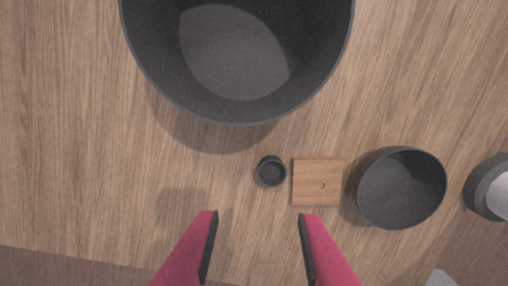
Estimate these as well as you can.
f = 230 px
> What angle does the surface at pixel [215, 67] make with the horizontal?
0°
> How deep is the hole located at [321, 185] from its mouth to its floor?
4 mm
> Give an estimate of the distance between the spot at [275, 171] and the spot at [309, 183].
45 mm
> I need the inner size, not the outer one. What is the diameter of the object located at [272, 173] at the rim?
32 mm
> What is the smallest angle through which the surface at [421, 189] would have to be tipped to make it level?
68°
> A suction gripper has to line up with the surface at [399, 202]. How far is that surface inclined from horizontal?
59°
